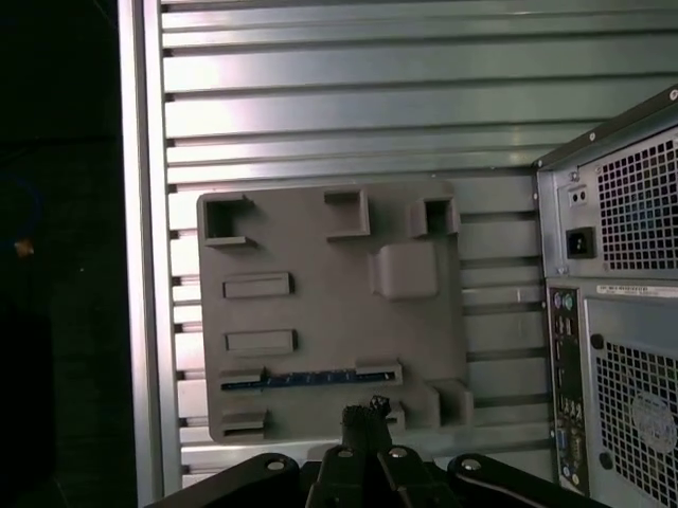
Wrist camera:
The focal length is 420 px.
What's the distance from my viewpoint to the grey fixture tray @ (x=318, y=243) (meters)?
approx. 0.351 meters
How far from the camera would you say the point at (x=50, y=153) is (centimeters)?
approx. 116.6 centimeters
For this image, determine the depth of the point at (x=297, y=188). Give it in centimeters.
approx. 35.3 centimeters
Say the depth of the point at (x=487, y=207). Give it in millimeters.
approx. 363 millimeters
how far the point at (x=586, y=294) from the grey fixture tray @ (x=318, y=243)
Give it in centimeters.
approx. 20.4 centimeters
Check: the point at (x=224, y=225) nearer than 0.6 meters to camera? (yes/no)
yes
